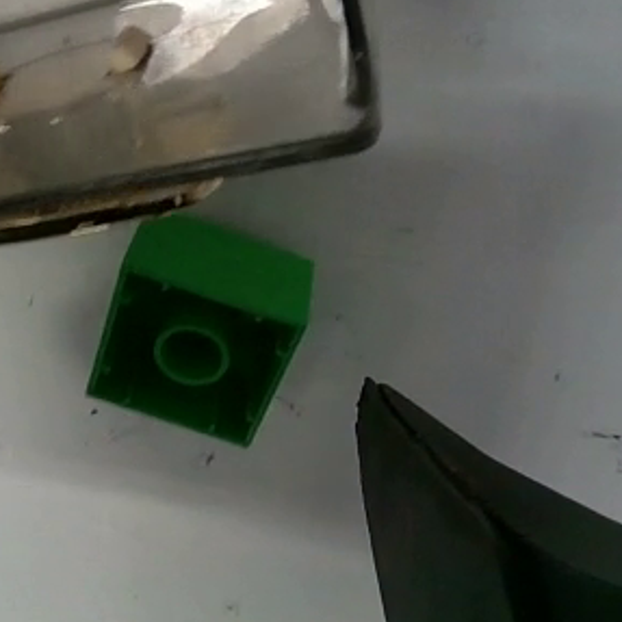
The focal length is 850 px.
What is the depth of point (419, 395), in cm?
17.3
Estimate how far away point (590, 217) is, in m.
0.144
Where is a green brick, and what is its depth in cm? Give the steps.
Position in the image: (213, 304)
Edges: (172, 420), (234, 233)
Apparent span = √((234 − 172)² + (420 − 233)²) = 197 px
Actual span ≈ 3.6 cm
Depth = focal length × actual span ÷ apparent span = 850 × 3.6 ÷ 197 = 15.5 cm
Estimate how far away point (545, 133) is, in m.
0.136
